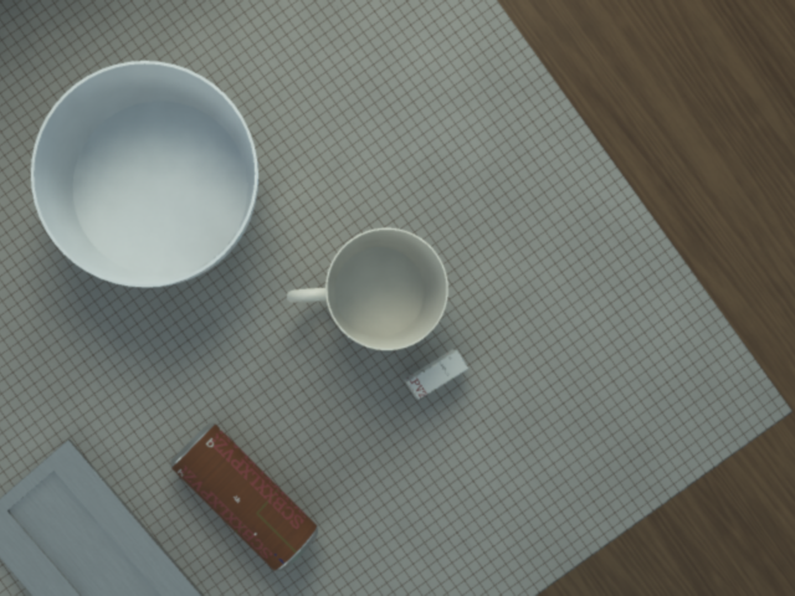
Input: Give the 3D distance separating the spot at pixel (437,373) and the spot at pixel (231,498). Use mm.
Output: 205
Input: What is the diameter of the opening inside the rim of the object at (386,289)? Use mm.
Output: 96
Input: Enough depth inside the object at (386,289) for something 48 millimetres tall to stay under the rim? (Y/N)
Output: Y
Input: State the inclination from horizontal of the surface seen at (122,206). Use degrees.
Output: 0
